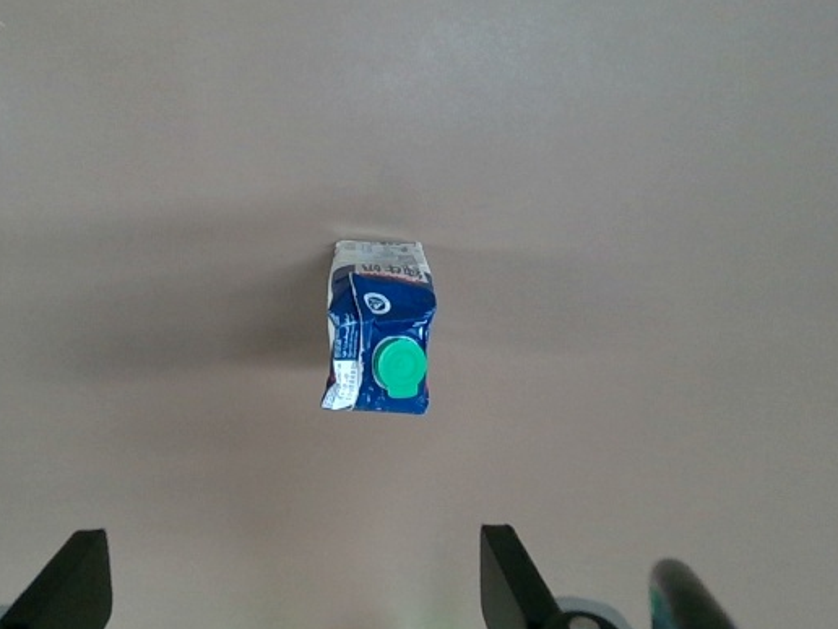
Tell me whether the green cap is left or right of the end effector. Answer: right
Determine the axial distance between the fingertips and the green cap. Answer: 21.2 cm
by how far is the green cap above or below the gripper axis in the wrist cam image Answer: up 0.3 cm
